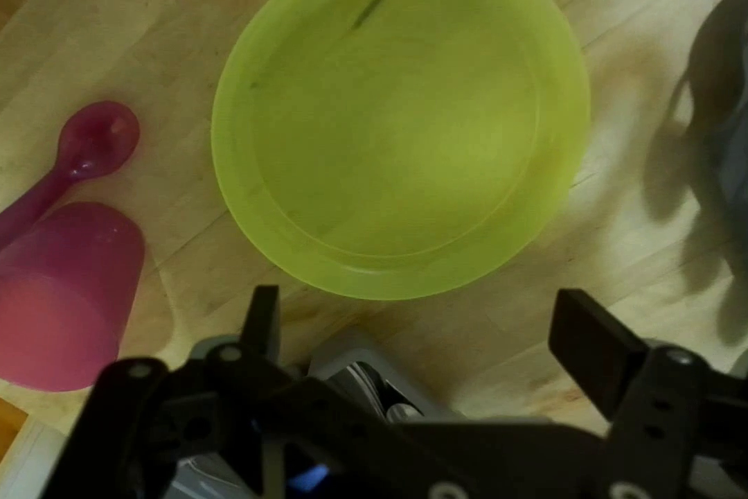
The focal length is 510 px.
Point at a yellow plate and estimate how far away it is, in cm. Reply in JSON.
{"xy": [400, 149], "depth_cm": 27.2}
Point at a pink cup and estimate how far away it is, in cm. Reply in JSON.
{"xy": [48, 312], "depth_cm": 22.8}
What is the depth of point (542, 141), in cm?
26.4
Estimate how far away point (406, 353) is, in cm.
35.4
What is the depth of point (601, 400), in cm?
13.2
